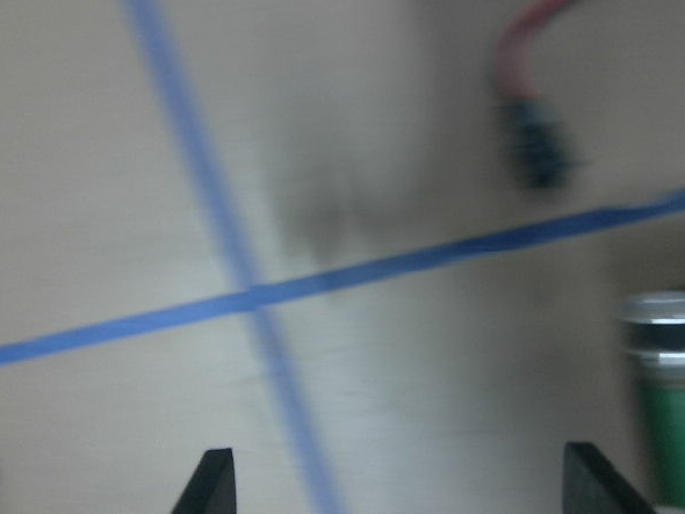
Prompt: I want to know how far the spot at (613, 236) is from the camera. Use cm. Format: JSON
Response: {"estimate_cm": 24.6}

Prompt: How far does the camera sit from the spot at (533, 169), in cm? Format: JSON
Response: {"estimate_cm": 23.1}

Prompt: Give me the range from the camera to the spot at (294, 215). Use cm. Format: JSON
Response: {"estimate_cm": 25.4}

